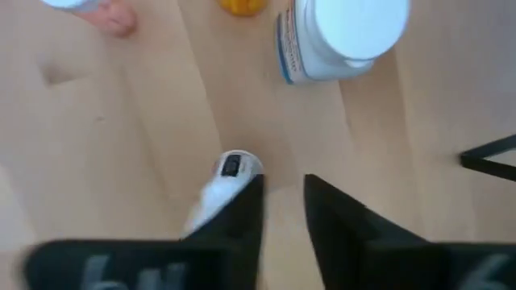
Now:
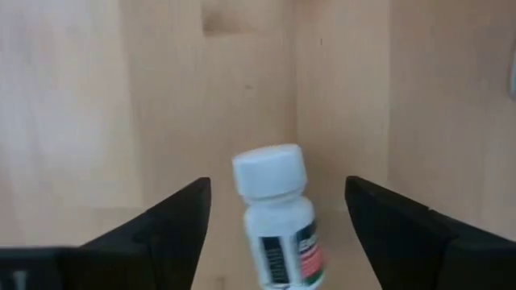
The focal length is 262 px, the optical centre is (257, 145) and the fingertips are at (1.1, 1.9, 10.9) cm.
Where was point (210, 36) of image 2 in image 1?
[53, 85]
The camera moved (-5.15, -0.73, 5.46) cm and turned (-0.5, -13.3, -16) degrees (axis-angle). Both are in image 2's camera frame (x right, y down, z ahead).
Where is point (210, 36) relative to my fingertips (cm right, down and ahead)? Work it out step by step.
Same point in image 1: (53, 85)
Lens distortion: small
Without the rotation = (53, 85) rotated by (0.5, 13.3, 16) degrees = (156, 51)
Parallax in x = 156 - 210 = -54 px
Pixels from centre = 156 - 257 = -101 px
Depth = (focal length * move right - pixels from centre * move ahead) / parallax = (262 * (-5.15) - (-101) * 5.46) / (-54) = (-1349.3 - (-551.46)) / (-54) = -797.84 / (-54) = 14.8 cm
Right of the camera = (x - centre x) * depth / focal length = (210 - 257) * 14.8 / 262 = -2.7 cm
Down from the camera = (y - centre y) * depth / focal length = (36 - 145) * 14.8 / 262 = -6.2 cm
From the fingertips = (right, down, depth) - fingertips = (-2.7, -6.2, 14.8) - (1.1, 1.9, 10.9) = (-3.8, -8.1, 3.9) cm
Between the fingers? no
